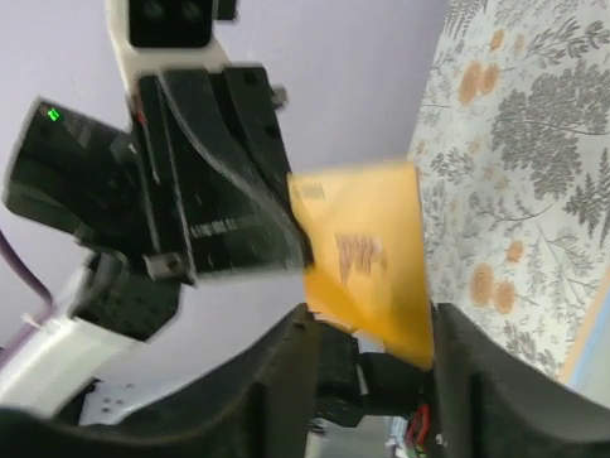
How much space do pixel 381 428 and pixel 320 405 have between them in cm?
17.7

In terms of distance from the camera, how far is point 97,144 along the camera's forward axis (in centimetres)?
30.9

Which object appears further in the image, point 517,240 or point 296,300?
point 296,300

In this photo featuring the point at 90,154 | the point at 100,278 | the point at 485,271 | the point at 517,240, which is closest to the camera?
the point at 90,154

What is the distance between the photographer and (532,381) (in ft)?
0.276

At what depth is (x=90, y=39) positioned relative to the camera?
2.261 ft

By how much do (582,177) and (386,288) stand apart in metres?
0.273

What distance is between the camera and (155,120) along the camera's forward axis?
10.38 inches

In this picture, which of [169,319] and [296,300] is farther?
[296,300]

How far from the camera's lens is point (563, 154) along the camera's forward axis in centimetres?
38.9

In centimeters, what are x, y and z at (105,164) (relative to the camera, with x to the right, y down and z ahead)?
(-10.6, -3.4, 31.2)

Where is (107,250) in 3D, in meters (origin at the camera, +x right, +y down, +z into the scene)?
(-0.118, 0.013, 0.349)

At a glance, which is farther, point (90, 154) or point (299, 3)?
point (299, 3)

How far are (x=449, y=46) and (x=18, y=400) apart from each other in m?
0.553

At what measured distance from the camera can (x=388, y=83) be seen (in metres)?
0.760

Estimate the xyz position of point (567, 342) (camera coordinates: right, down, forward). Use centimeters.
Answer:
(18.1, 7.8, 35.3)

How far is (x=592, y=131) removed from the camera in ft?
1.188

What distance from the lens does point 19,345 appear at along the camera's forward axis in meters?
0.460

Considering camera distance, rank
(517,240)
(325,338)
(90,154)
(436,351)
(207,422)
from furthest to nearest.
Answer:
1. (325,338)
2. (517,240)
3. (90,154)
4. (436,351)
5. (207,422)

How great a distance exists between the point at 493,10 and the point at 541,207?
0.239 metres

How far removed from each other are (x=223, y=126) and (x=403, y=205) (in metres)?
0.129

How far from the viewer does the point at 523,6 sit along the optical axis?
0.477 metres

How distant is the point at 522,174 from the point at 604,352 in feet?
0.578
